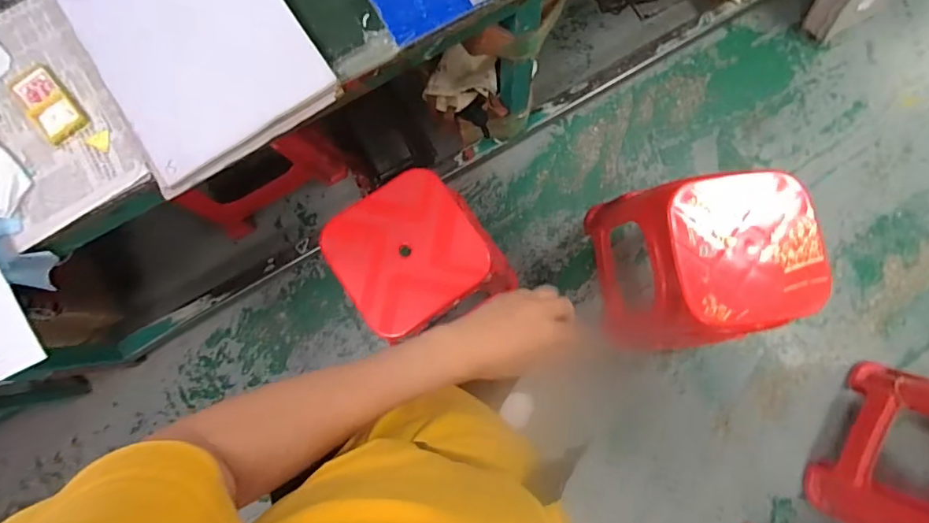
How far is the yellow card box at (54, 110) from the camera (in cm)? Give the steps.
Edge pixels: (23, 73), (73, 136)
Actual size ≈ 11.3 cm
Apparent size = √((73 - 23)² + (136 - 73)²) = 80 px
Focal length ≈ 490 px
Depth = focal length · actual size / apparent size = 490 · 11.3 / 80 = 69.2 cm
